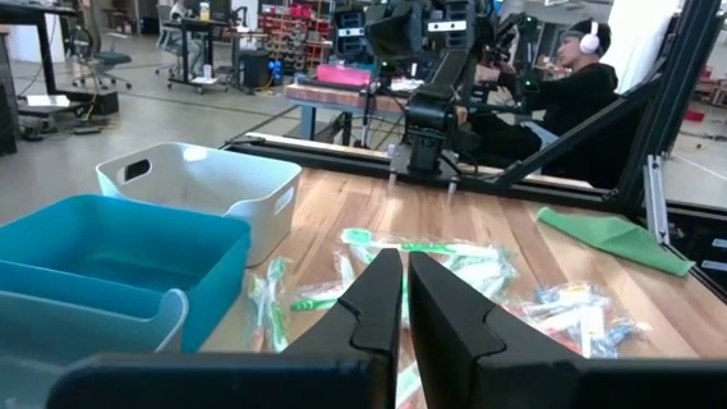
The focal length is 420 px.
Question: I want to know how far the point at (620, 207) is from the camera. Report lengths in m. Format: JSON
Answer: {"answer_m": 0.746}

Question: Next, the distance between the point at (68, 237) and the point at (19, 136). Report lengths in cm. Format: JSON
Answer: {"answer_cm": 411.8}

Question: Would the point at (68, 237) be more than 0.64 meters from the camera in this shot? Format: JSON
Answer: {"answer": false}

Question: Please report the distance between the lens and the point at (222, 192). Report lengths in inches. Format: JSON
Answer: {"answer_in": 22.4}

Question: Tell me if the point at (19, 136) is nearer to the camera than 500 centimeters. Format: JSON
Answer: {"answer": true}

